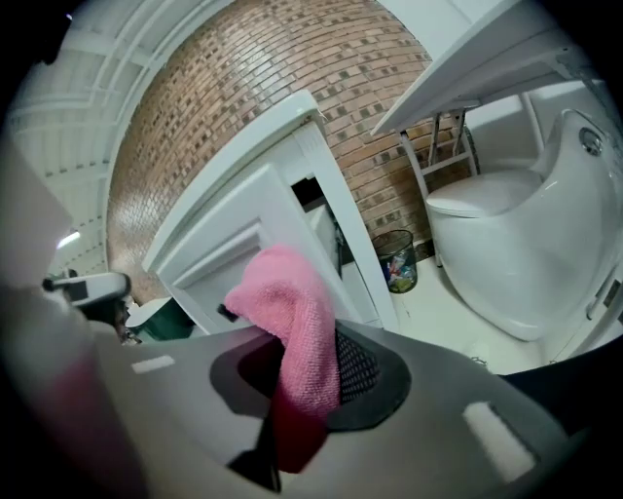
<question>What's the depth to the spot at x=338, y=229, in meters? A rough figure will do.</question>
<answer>0.33 meters.</answer>
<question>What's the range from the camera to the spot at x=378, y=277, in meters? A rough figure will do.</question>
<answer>0.35 meters.</answer>
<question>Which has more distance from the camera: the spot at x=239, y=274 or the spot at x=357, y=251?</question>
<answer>The spot at x=357, y=251.</answer>
